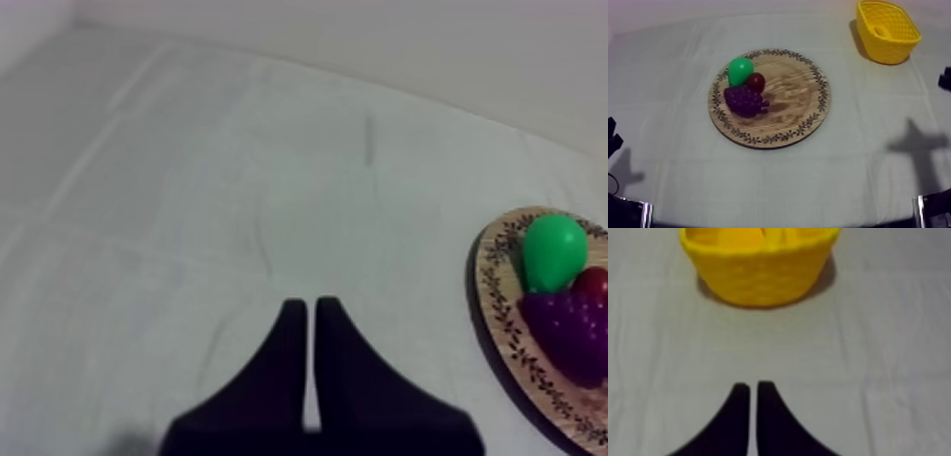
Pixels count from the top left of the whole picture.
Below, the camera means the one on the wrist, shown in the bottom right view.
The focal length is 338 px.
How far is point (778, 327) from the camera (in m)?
0.40
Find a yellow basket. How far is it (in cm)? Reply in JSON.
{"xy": [760, 281], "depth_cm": 36.9}
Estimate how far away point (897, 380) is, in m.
0.36
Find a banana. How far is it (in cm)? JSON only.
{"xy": [777, 235], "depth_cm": 49.8}
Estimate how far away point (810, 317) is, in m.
0.41
